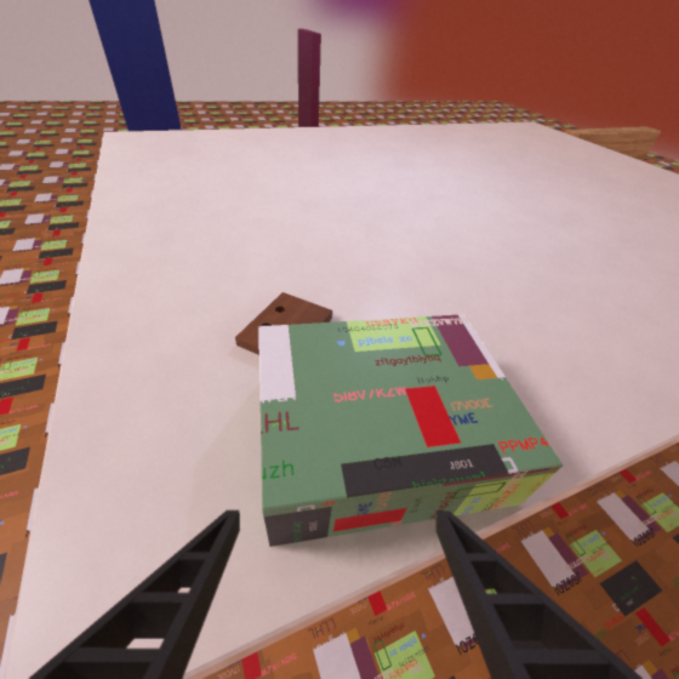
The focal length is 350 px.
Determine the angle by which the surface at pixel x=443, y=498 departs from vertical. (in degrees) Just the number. 0
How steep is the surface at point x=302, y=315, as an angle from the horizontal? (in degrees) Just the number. 0
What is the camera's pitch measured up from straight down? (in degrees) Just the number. 46
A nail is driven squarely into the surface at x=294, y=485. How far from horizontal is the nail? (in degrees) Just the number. 90
